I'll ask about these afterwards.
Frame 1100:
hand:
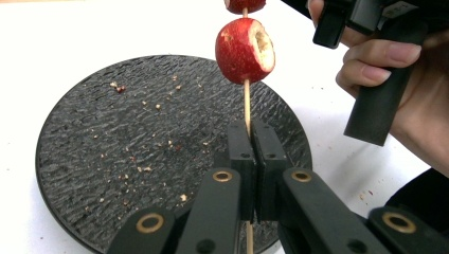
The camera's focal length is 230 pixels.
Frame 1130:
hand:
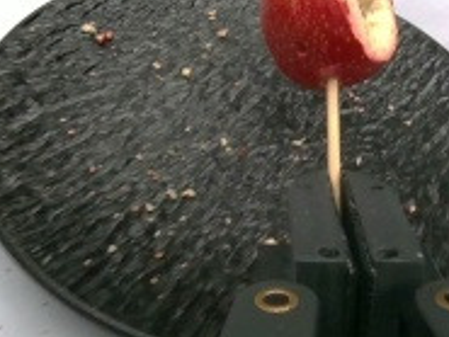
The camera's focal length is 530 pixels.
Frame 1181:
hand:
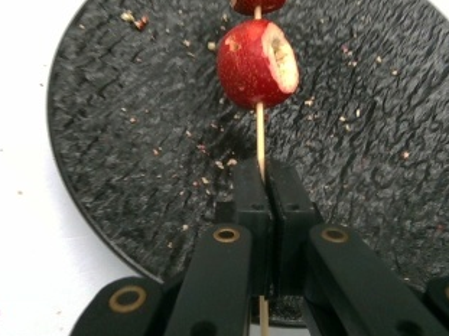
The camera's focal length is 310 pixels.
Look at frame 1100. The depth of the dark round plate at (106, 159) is 0.165 m.
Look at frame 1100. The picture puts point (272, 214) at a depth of 0.080 m.
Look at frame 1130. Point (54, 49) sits 0.218 m from the camera.
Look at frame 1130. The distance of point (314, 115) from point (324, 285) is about 0.156 m.
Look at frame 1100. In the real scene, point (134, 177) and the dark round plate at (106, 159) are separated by 0.025 m, point to point.
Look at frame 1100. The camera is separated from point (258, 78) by 0.101 m.
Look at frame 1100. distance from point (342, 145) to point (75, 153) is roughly 0.245 m
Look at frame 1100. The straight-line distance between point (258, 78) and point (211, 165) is 0.101 m.
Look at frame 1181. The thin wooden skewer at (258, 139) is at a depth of 0.107 m.
